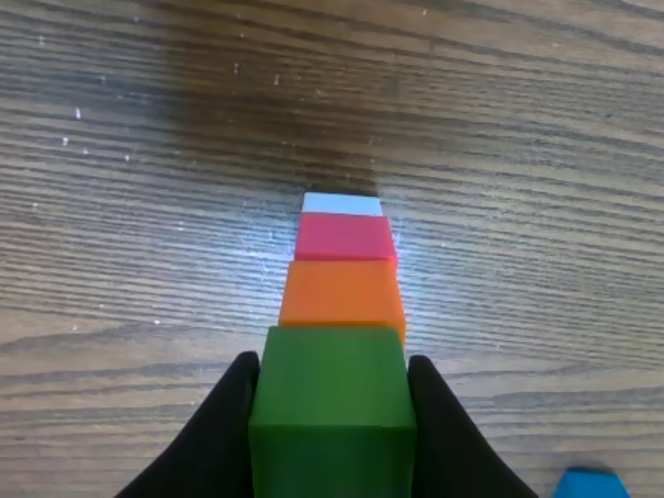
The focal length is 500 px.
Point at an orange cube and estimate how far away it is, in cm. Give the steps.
Location: (341, 292)
Edges: (287, 286), (401, 302)
Span in the image = sqrt((401 - 287)^2 + (302 - 286)^2) = 115 px
Real span ≈ 2.6 cm
Depth = focal length * real span / span in the image = 500 * 2.6 / 115 = 11.3 cm
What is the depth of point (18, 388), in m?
0.202
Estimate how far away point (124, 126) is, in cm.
16.1
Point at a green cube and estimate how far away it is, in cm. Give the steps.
Location: (330, 423)
Edges: (253, 412), (413, 412)
Span in the image = 413 - 253 = 160 px
Real span ≈ 2.6 cm
Depth = focal length * real span / span in the image = 500 * 2.6 / 160 = 8.1 cm
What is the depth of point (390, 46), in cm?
15.2
